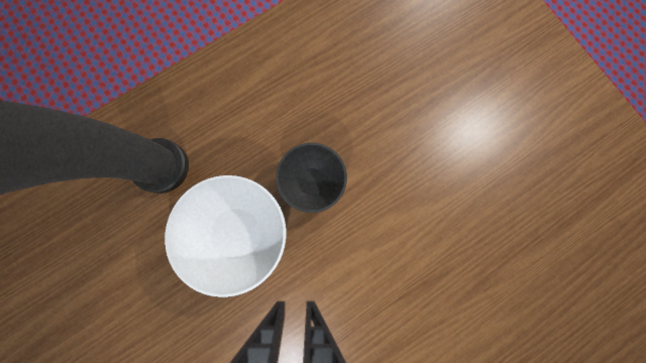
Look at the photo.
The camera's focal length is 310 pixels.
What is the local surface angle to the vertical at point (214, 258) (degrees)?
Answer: 60
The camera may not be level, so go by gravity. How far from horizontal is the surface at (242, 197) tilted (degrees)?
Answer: 37
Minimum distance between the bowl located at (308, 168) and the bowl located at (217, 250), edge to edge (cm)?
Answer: 1
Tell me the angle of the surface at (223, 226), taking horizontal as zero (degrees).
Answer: 0
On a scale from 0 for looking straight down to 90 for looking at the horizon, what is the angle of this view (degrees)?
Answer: 9
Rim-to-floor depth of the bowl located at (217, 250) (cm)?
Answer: 6
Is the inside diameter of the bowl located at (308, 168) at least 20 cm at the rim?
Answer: No.
